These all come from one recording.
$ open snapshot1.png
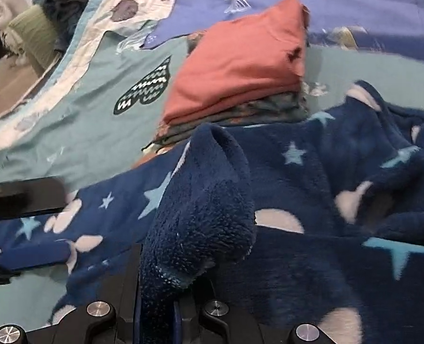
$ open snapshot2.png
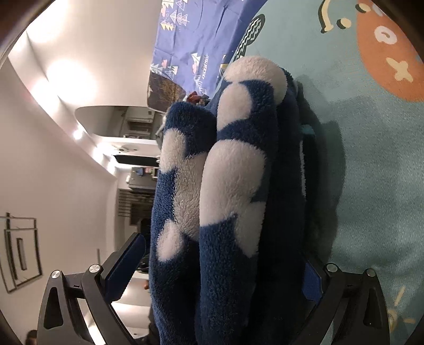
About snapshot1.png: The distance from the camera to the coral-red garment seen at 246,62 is 32.6 centimetres.
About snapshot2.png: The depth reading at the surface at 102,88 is 123.2 centimetres.
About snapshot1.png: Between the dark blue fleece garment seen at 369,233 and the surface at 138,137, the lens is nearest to the dark blue fleece garment seen at 369,233.
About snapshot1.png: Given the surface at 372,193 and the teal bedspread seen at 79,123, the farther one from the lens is the teal bedspread seen at 79,123.
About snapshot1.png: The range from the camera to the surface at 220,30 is 45.7 centimetres.
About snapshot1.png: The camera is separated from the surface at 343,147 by 23.8 centimetres.
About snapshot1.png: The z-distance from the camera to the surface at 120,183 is 33.7 centimetres.
